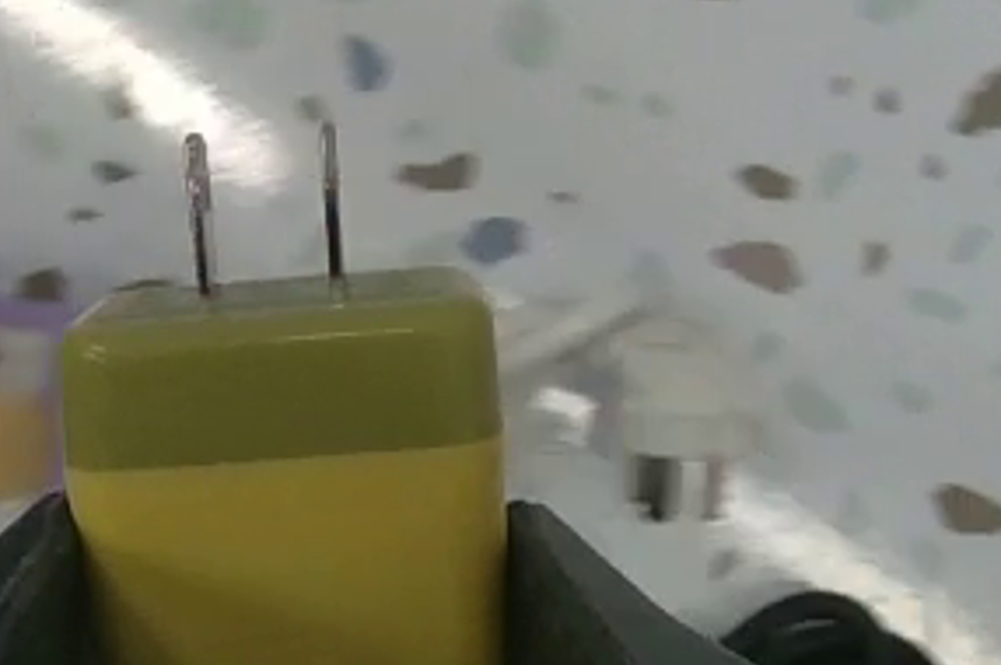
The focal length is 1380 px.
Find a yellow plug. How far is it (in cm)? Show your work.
Pixel: (281, 456)
Endpoints: (69, 465), (498, 434)
Size in pixels = sqrt((498 - 69)^2 + (465 - 434)^2) = 430 px
Actual size: about 3.9 cm
Depth = focal length * actual size / size in pixels = 1380 * 3.9 / 430 = 12.5 cm
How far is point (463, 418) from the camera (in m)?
0.12
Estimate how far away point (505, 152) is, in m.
0.35
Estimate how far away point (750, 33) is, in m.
0.34
